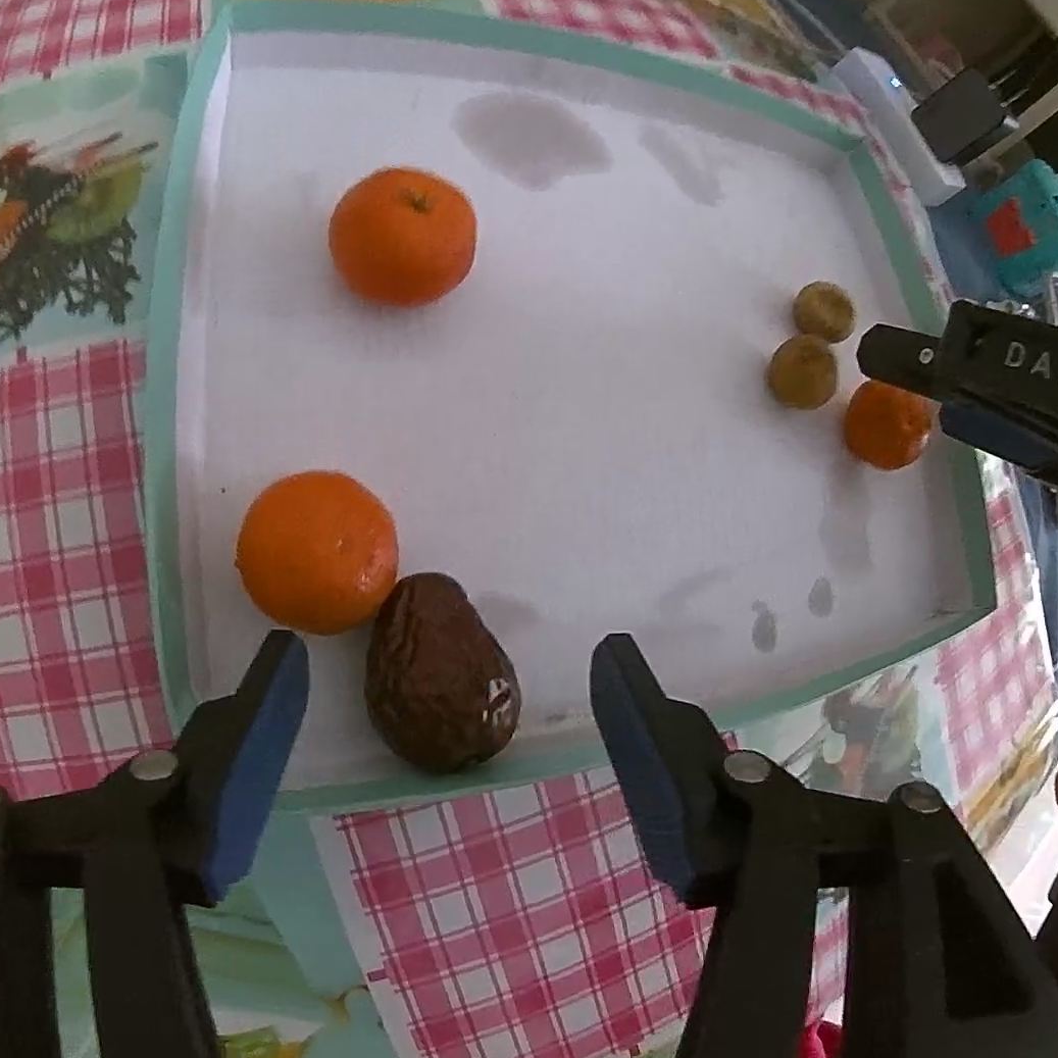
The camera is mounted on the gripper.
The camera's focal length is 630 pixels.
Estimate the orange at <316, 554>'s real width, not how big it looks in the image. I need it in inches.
1.4in
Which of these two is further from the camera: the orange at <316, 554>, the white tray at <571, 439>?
The white tray
